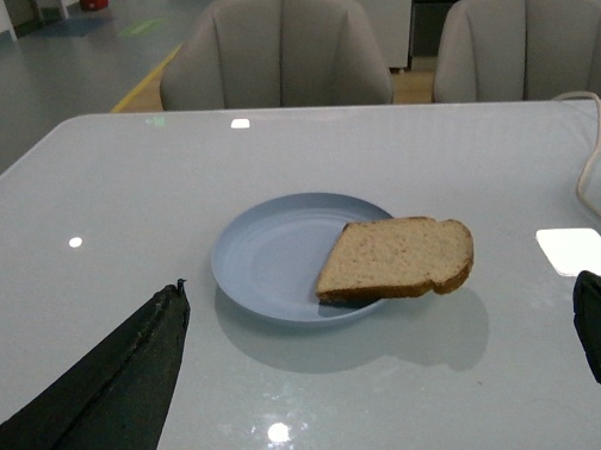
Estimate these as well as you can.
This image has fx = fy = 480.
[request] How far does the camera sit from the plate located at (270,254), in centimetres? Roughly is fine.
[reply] 50 cm
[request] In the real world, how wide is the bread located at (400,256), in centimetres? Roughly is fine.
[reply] 14 cm
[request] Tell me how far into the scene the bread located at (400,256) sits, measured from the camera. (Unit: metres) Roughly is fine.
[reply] 0.43 m
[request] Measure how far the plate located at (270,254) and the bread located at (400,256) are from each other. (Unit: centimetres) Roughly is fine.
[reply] 14 cm
